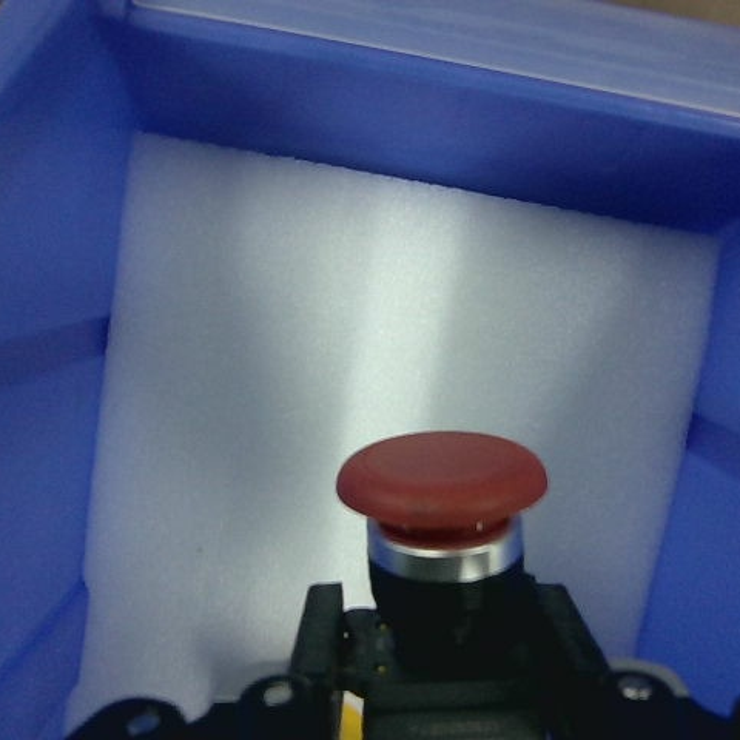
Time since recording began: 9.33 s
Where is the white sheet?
In the bottom of the blue bin
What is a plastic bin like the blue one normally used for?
It is used for holding, storing or carrying things.
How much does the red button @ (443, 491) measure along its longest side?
Around 4 centimeters
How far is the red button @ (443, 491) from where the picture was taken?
Around 13 centimeters
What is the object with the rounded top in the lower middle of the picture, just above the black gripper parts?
A red mushroom-shaped push button
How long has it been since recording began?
9.33 s
